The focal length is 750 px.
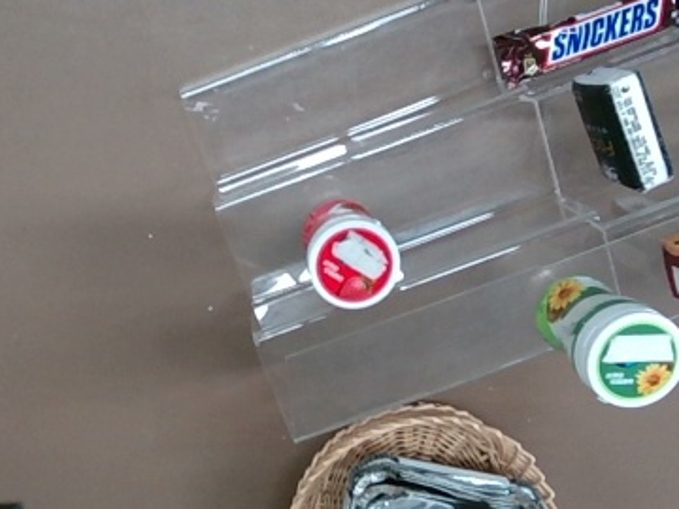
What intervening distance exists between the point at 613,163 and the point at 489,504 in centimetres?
26.9

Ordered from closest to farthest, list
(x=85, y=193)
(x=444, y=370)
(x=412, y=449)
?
(x=444, y=370)
(x=85, y=193)
(x=412, y=449)

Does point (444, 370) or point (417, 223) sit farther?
point (417, 223)

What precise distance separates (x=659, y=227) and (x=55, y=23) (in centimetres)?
44.7

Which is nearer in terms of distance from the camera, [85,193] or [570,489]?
[85,193]

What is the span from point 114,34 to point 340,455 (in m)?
0.372

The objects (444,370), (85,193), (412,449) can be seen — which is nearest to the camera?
(444,370)

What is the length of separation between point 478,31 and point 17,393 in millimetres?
466

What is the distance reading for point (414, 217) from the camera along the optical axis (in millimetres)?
595

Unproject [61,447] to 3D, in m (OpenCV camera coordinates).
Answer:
(-0.235, 0.163, 0.620)

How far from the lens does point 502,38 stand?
51.8cm

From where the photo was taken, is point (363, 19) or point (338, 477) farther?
point (338, 477)

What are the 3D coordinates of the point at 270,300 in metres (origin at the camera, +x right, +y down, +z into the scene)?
(-0.054, 0.036, 0.588)

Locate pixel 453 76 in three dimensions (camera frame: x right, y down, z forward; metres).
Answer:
(0.085, -0.134, 0.569)

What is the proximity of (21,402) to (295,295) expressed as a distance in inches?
9.77

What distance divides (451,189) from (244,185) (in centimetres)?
16.3

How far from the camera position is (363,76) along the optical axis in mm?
561

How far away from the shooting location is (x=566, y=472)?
662 mm

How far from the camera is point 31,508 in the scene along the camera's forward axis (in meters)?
0.628

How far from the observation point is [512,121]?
1.915 feet

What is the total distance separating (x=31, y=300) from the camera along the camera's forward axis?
0.588m

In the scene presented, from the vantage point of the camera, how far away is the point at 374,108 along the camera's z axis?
56.9 cm

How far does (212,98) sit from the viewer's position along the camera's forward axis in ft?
1.830
